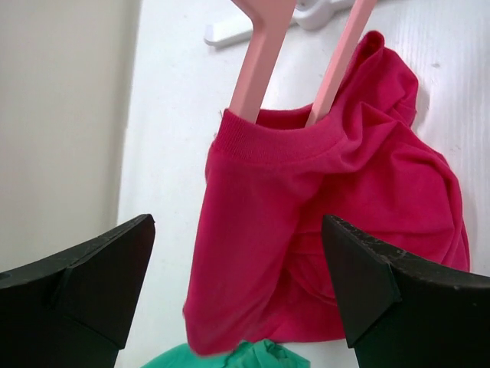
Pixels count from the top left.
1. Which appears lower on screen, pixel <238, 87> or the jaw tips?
the jaw tips
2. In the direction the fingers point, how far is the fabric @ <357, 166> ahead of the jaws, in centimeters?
about 9.4 centimeters
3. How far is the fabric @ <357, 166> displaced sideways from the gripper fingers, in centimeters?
right 10.1 centimeters
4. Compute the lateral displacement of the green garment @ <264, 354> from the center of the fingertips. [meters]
right 0.026 meters
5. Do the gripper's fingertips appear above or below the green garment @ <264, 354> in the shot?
above
